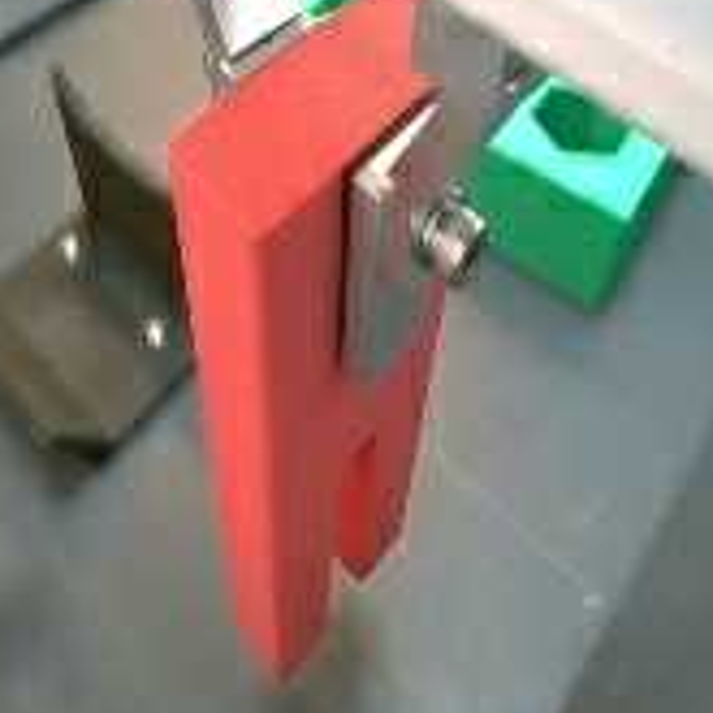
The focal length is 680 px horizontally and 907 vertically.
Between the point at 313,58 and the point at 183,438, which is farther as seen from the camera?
the point at 183,438

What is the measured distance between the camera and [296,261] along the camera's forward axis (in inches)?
4.65

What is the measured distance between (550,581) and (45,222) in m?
0.32

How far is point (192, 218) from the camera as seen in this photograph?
0.395 feet

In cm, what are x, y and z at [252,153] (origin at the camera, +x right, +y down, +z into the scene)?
(-1.8, -2.6, 11.8)

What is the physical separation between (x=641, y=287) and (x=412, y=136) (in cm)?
30.9

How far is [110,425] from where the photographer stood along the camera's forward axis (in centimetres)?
31.8

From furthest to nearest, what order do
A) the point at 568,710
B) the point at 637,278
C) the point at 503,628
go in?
the point at 637,278 > the point at 503,628 > the point at 568,710

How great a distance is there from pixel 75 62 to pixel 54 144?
0.249 feet

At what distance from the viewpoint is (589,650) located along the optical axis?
0.917 feet

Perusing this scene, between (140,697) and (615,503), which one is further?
(615,503)

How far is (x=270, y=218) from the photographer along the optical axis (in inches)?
4.34

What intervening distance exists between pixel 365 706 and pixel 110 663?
0.11 meters

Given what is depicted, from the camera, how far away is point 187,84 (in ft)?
1.57

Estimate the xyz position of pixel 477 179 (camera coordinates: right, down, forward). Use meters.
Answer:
(0.066, -0.073, 0.384)

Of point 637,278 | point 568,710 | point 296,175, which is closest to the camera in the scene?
point 296,175

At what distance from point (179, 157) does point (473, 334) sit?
0.27 meters

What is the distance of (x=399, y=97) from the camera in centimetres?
12.4

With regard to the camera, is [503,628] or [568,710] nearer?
[568,710]

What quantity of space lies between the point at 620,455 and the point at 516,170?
12.1cm

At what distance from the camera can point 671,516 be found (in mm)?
300

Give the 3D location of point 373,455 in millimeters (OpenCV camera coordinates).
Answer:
(5, 21, 192)

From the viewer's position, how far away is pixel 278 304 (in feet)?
0.40
